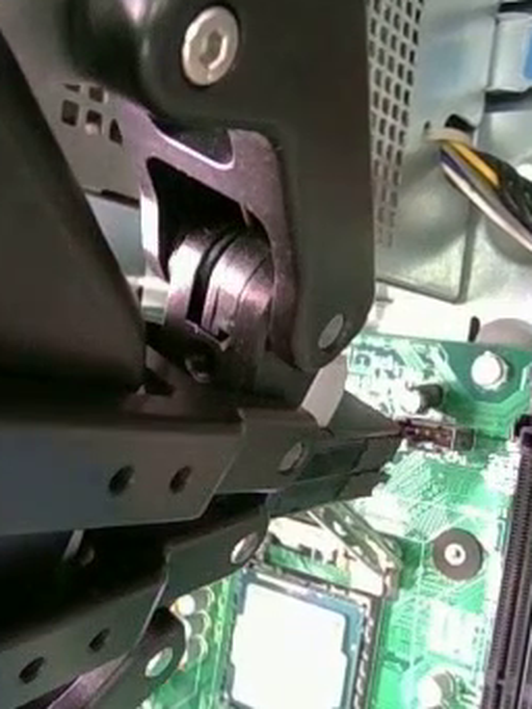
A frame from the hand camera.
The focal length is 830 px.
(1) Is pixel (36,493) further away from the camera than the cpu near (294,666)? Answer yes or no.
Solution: no
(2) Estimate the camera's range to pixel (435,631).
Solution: 198 mm
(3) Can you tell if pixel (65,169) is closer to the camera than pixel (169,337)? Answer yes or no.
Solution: yes
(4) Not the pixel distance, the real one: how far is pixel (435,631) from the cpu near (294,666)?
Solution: 39 mm
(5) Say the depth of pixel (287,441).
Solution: 129 mm
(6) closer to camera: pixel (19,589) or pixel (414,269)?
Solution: pixel (19,589)
